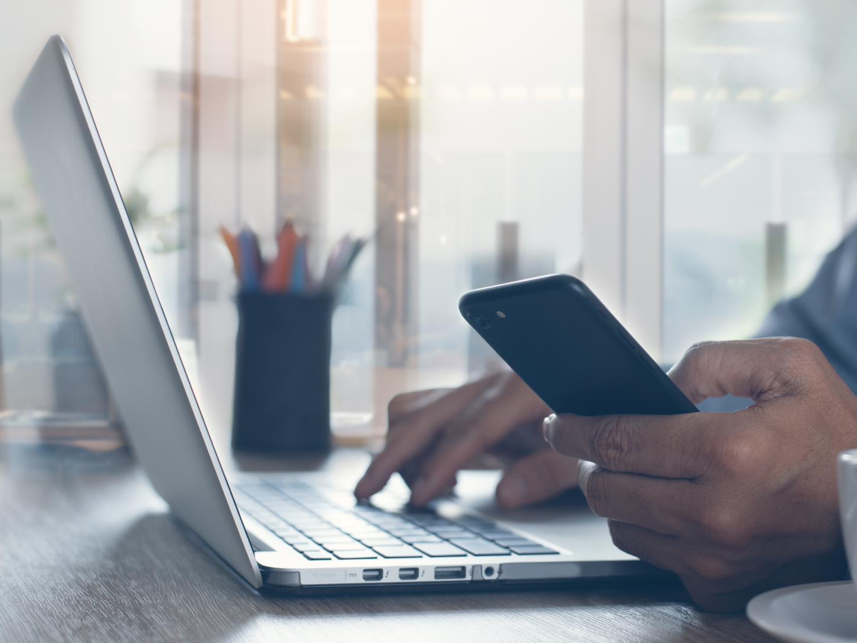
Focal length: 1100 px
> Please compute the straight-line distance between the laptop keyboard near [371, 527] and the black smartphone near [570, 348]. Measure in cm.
16.8 cm
